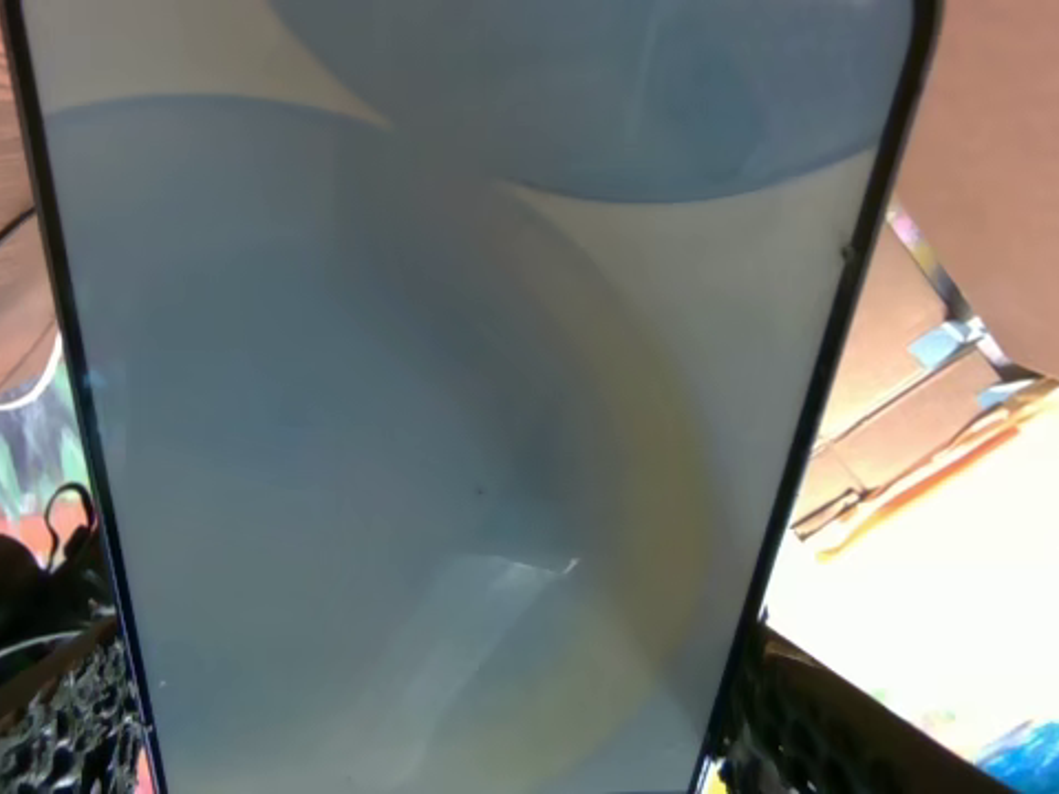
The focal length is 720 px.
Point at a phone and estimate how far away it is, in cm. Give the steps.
Location: (444, 398)
Edge pixels: (76, 397), (824, 397)
Span in pixels = 824 − 76 = 748 px
Real span ≈ 7.4 cm
Depth = focal length × real span / span in pixels = 720 × 7.4 / 748 = 7.1 cm
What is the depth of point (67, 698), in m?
0.072
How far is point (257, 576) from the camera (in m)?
0.079
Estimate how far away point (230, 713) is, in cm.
8.8
